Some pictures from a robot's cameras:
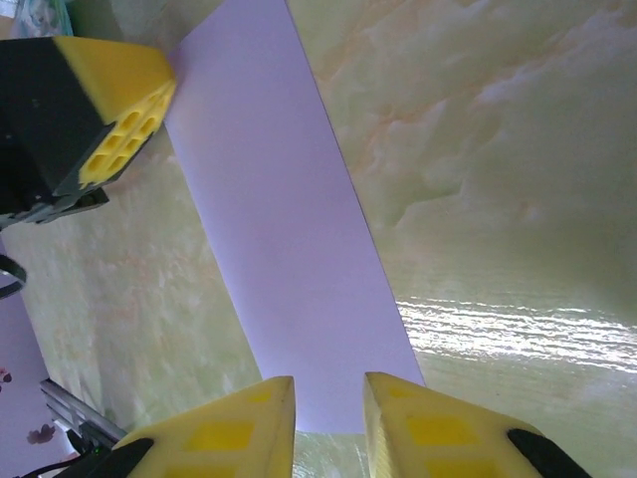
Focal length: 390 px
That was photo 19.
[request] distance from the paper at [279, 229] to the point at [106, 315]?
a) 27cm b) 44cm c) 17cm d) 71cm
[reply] a) 27cm
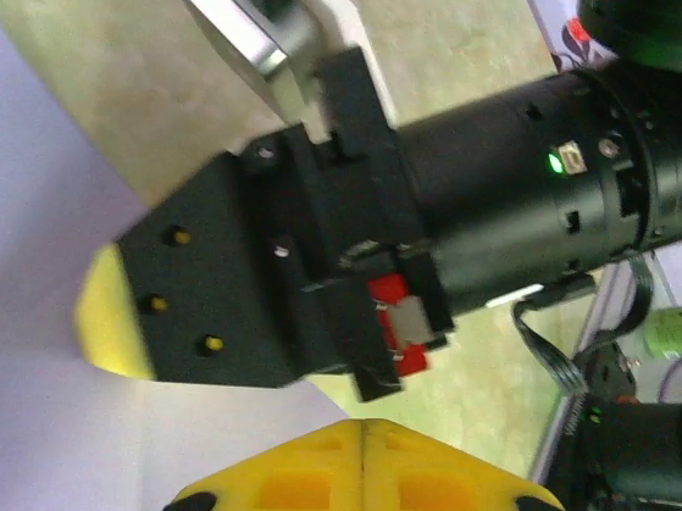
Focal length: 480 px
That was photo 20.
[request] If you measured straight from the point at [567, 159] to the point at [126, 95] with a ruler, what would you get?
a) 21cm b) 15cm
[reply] b) 15cm
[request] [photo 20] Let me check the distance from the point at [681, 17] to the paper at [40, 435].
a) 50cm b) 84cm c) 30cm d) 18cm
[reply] d) 18cm
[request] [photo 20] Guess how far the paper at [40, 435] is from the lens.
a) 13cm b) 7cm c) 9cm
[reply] a) 13cm
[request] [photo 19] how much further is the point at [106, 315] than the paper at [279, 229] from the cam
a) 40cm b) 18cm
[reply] b) 18cm
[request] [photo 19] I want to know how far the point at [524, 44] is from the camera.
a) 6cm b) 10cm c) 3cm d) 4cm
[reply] b) 10cm
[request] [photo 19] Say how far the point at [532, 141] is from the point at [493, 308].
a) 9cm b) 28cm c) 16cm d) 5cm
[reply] d) 5cm
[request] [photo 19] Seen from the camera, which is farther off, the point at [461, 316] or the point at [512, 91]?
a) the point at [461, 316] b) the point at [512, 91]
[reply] a) the point at [461, 316]
